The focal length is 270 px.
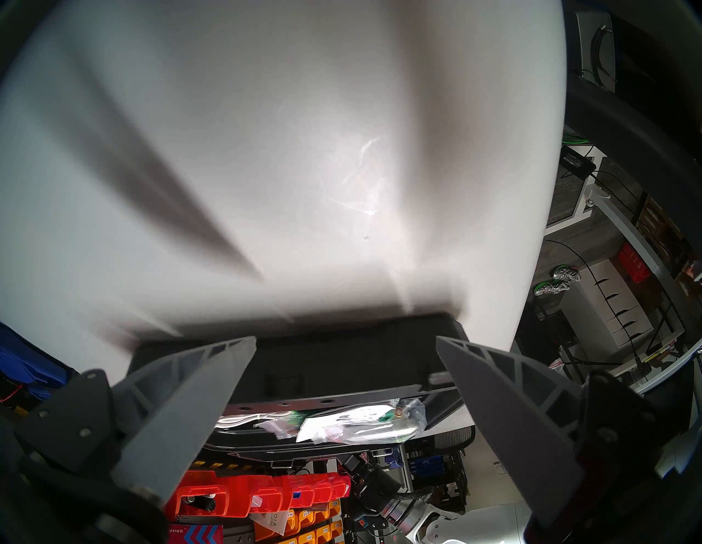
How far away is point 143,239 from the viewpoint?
0.112 meters

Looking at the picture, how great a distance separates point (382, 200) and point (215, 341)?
0.159 m

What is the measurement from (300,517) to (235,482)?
0.354 meters

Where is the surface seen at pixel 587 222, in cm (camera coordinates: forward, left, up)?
(150.5, -157.5, 30.8)

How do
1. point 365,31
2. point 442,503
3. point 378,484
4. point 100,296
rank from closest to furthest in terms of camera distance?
point 365,31 → point 100,296 → point 378,484 → point 442,503

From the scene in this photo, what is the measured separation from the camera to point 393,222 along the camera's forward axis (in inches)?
4.87

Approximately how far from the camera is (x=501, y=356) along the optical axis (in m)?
0.082

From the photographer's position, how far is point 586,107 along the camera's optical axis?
41.6 centimetres

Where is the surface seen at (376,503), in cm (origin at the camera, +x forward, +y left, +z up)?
(45.4, -5.9, -45.2)

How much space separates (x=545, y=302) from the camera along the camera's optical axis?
2263 millimetres

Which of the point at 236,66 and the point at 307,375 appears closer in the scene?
the point at 236,66

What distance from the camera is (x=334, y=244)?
0.427 ft

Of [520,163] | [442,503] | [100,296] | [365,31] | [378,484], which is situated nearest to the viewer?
[365,31]

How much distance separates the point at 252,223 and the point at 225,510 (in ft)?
1.562

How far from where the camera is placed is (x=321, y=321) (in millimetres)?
186

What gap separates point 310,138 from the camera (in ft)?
0.292

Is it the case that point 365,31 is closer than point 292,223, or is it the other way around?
point 365,31

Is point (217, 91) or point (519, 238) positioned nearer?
point (217, 91)

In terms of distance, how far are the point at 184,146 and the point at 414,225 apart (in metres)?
0.100

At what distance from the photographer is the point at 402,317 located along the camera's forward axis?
19.6cm

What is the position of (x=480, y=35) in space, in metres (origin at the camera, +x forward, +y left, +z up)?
(0.068, -0.041, 0.072)

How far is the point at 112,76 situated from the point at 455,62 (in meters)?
0.107

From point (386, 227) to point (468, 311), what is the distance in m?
0.121
